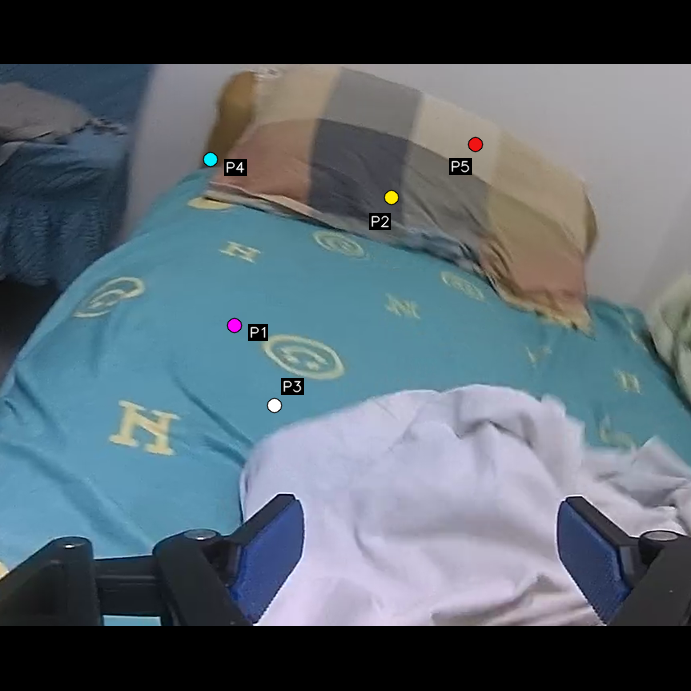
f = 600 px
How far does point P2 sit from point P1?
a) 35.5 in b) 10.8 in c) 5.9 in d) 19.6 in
d

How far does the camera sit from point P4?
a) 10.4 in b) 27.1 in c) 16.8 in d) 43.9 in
d

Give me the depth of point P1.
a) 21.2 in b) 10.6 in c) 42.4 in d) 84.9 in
a

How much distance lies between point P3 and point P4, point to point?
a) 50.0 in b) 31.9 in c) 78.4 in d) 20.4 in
b

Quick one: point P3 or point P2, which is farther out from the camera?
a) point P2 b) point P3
a

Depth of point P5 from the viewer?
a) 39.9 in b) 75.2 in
a

